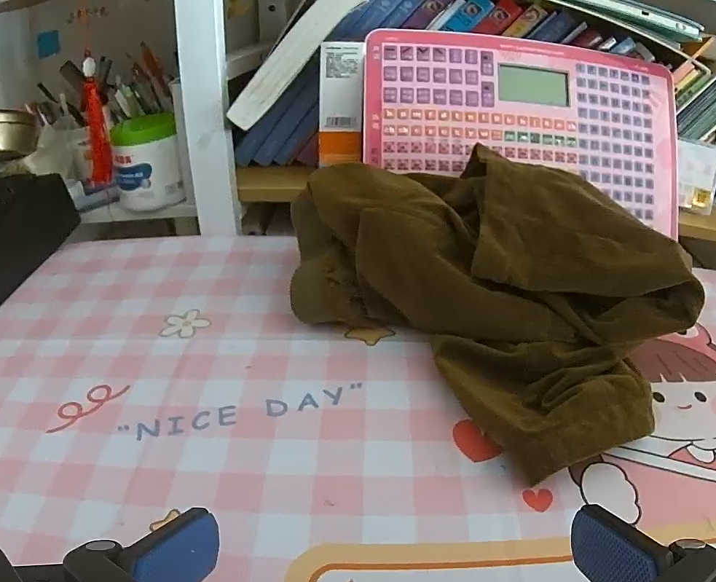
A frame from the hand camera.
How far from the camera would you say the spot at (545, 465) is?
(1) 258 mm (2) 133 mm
(1) 258 mm
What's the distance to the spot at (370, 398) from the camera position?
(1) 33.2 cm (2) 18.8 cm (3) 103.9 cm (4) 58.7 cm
(1) 33.2 cm
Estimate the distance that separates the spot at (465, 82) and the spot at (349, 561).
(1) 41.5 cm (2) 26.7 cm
(1) 41.5 cm
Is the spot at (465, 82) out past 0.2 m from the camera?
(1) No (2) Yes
(2) Yes
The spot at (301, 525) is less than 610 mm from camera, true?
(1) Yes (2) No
(1) Yes
